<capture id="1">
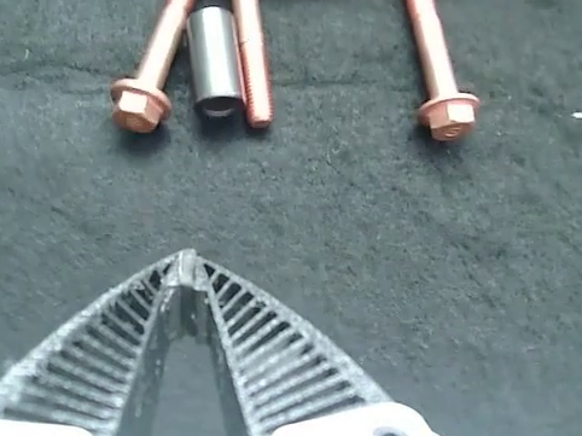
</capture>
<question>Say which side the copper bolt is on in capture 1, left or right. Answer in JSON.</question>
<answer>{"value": "right"}</answer>
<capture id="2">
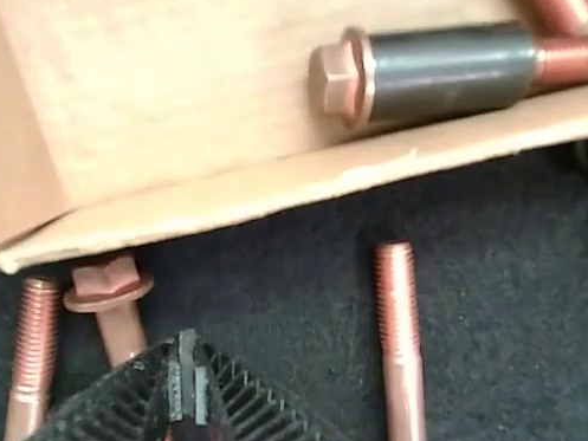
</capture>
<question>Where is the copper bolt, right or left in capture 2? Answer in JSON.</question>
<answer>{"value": "left"}</answer>
